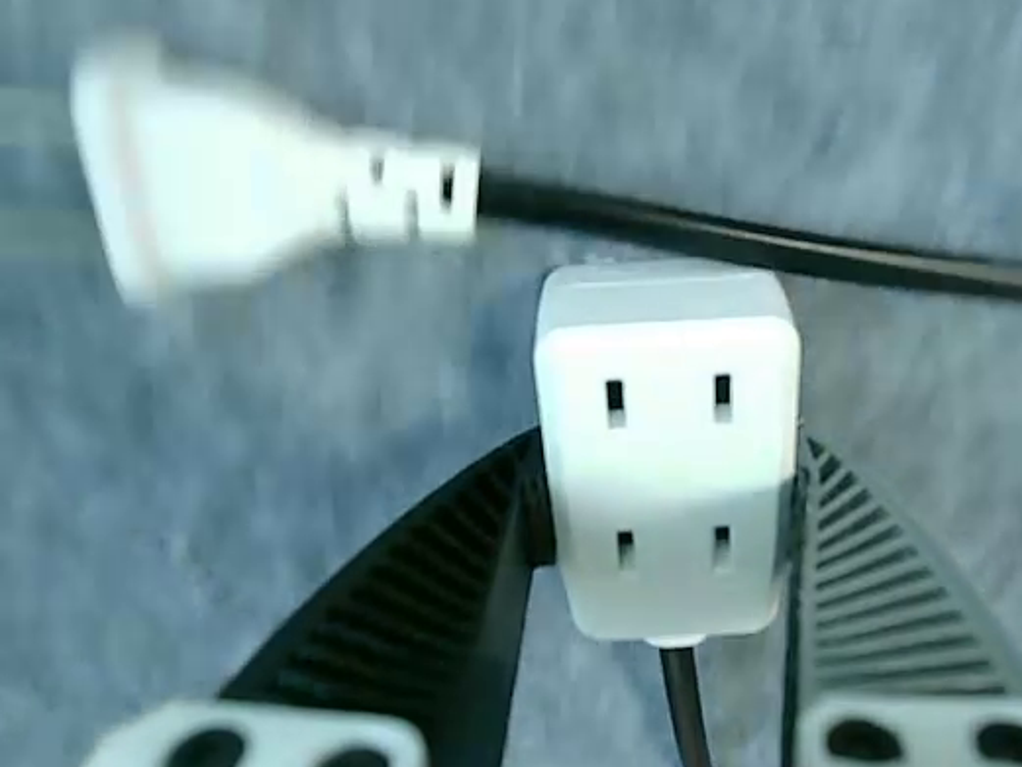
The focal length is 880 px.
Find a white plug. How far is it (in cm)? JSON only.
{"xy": [236, 191], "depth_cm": 11.3}
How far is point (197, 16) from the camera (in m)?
0.112
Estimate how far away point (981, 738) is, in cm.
7.6
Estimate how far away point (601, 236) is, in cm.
12.3
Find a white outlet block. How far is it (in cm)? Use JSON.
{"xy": [667, 365], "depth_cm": 11.0}
